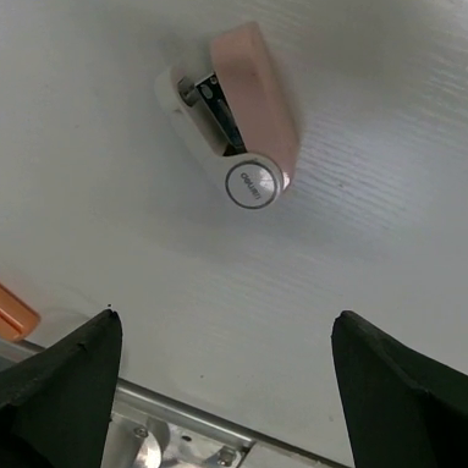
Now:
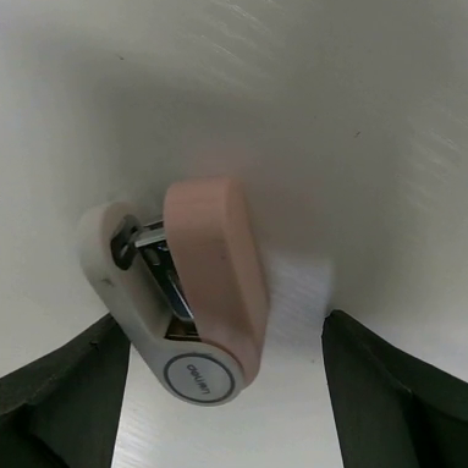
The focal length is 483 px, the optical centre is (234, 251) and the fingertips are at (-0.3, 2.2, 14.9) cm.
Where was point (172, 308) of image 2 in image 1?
[227, 136]
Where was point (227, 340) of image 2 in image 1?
[267, 148]
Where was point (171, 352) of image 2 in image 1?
[229, 164]
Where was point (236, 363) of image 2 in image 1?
[275, 166]
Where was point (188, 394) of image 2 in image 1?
[245, 202]
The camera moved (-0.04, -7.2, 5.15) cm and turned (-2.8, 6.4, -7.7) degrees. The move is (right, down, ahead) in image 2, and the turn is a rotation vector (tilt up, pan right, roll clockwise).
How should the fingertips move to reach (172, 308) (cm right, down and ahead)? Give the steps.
Same point in image 1: (227, 136)
Lens distortion: small
Corrected for the turn = (227, 136) rotated by (2.8, -6.4, 7.7) degrees = (190, 106)
Disparity in y = 106 − 308 = -202 px
Pixels from centre = 106 − 251 = -145 px
Depth = (focal length × move down − pixels from centre × move ahead) / disparity = (483 × (-7.2) − (-145) × 5.15) / (-202) = (-3477.6 − (-746.75)) / (-202) = -2730.85 / (-202) = 13.5 cm
Right of the camera = (x − centre x) × depth / focal length = (172 − 234) × 13.5 / 483 = -1.7 cm
Down from the camera = (y − centre y) × depth / focal length = (308 − 251) × 13.5 / 483 = 1.6 cm
From the fingertips = (right, down, depth) − fingertips = (-1.7, 1.6, 13.5) − (-0.3, 2.2, 14.9) = (-1.4, -0.6, -1.4) cm
Is that point where the fingertips would close? maybe
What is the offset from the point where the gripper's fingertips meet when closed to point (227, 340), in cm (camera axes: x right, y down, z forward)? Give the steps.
Same point in image 1: (267, 148)
Lens distortion: small
Corrected for the turn = (267, 148) rotated by (2.8, -6.4, 7.7) degrees = (228, 125)
Disparity in y = 125 − 340 = -215 px
Pixels from centre = 125 − 251 = -126 px
Depth = (focal length × move down − pixels from centre × move ahead) / disparity = (483 × (-7.2) − (-126) × 5.15) / (-215) = (-3477.6 − (-648.9)) / (-215) = -2828.7 / (-215) = 13.2 cm
Right of the camera = (x − centre x) × depth / focal length = (227 − 234) × 13.2 / 483 = -0.2 cm
Down from the camera = (y − centre y) × depth / focal length = (340 − 251) × 13.2 / 483 = 2.4 cm
From the fingertips = (right, down, depth) − fingertips = (-0.2, 2.4, 13.2) − (-0.3, 2.2, 14.9) = (0.1, 0.2, -1.7) cm
Is that point where the fingertips would close? maybe
